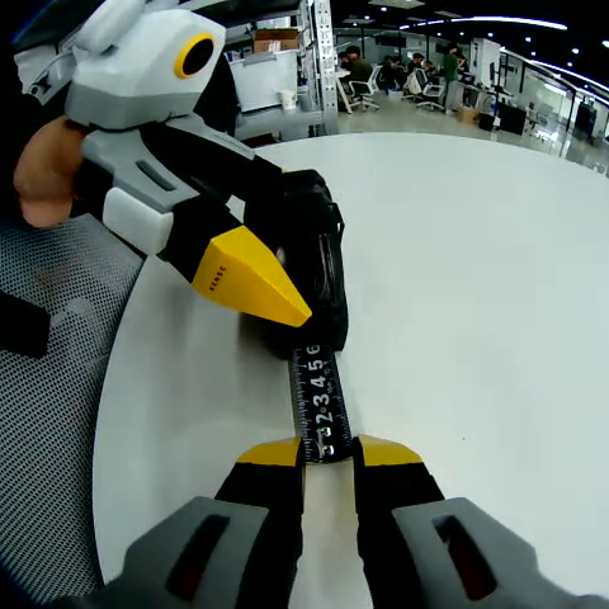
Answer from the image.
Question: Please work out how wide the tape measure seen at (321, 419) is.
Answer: Looks like 23 mm.

